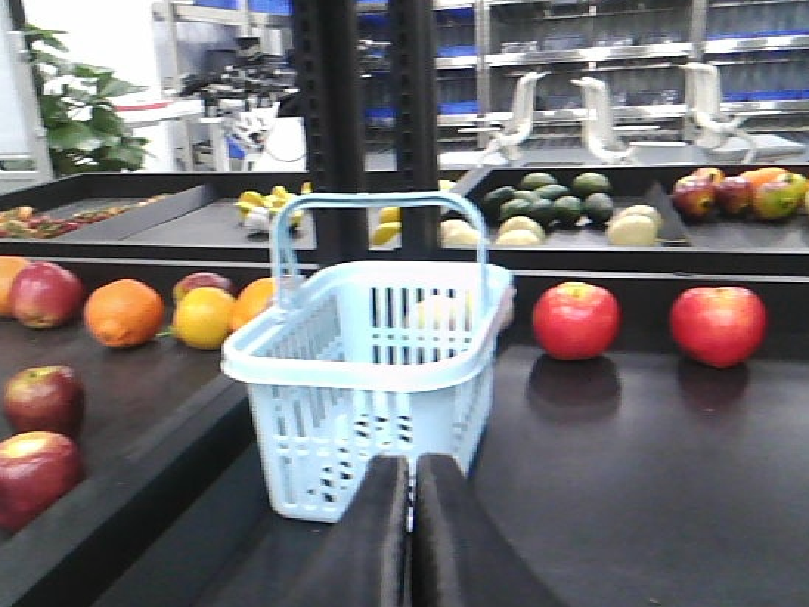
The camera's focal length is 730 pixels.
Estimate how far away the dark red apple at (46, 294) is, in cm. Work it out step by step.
Actual span ≈ 9.5 cm
Opposite edges: (46, 262), (46, 327)
Span in the image = 327 − 262 = 65 px
Distance = focal length × actual span ÷ span in the image = 730 × 9.5 ÷ 65 = 106.7 cm
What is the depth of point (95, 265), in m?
1.17
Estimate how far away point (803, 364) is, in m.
0.83
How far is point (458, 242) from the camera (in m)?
1.15
